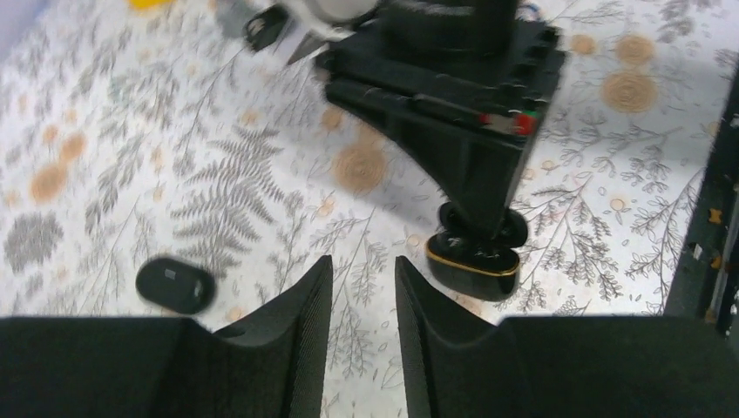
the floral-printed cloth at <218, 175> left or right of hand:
Left
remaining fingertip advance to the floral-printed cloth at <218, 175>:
0.159 m
